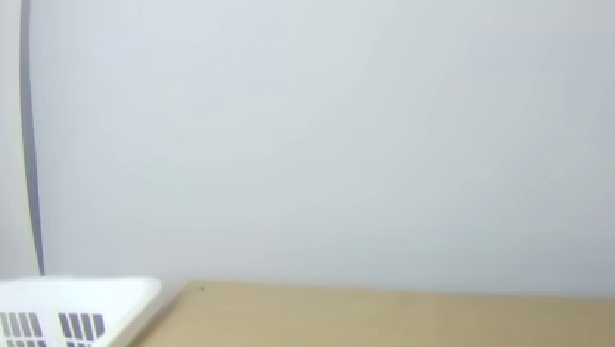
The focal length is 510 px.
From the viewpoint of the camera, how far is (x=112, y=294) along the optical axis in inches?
22.18

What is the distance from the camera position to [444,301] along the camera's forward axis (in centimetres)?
53.4

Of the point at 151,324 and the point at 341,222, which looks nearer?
the point at 151,324

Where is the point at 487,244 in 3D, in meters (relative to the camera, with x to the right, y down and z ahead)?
(0.238, 0.091, 0.640)

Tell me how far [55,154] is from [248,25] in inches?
15.54

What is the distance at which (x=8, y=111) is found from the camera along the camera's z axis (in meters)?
0.805

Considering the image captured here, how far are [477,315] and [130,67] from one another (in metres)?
0.593

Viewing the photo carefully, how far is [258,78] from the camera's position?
68.3 cm

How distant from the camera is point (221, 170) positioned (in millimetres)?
716

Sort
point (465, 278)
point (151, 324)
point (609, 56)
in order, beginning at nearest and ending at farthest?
1. point (151, 324)
2. point (609, 56)
3. point (465, 278)

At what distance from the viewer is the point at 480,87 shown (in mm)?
614

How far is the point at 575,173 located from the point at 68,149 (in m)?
0.767

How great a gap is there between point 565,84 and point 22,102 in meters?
0.851

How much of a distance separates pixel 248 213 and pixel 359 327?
0.926ft

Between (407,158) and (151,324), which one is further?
(407,158)

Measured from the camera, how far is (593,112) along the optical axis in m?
0.581

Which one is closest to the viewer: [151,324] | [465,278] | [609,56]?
[151,324]

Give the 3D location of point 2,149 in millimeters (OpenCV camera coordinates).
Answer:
(-566, -65, 821)

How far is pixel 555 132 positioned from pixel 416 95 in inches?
7.30

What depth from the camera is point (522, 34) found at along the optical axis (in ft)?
1.934

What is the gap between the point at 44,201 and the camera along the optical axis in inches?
31.90

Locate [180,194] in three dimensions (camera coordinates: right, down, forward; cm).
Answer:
(-18.8, 2.6, 73.8)

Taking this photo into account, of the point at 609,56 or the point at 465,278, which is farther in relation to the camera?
the point at 465,278
